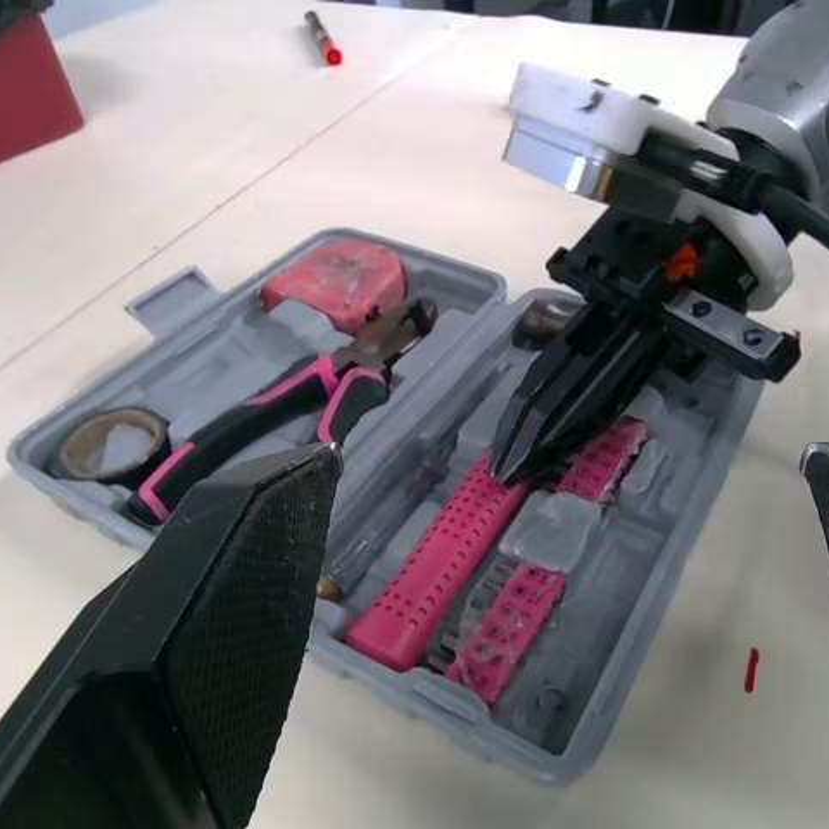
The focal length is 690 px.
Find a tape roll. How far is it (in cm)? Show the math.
Position in the image: (78, 461)
Edges: (65, 439), (169, 452)
Size in pixels = √((169 - 65)² + (452 - 439)²) = 105 px
Physical size ≈ 4.0 cm
Depth = focal length × physical size / size in pixels = 690 × 4.0 / 105 = 26.3 cm
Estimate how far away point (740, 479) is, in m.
0.28
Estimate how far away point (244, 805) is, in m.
0.07
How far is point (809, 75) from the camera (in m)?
0.21
